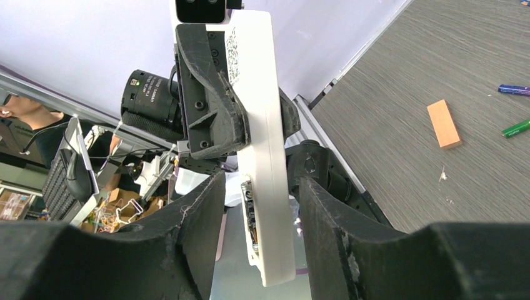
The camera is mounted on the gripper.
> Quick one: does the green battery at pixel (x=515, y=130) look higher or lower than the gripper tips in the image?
The green battery at pixel (x=515, y=130) is higher in the image.
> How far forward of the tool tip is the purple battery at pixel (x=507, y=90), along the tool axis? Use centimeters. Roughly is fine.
Something like 20 cm.
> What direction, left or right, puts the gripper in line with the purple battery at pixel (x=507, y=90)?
Hmm, right.
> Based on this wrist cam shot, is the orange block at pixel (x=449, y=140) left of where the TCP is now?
No
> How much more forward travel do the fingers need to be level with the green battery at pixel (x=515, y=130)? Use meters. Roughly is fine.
Still 0.15 m.
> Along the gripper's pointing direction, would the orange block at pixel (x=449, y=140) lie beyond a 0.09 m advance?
Yes
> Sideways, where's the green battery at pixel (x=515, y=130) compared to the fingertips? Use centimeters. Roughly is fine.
Looks like 31 cm to the right.
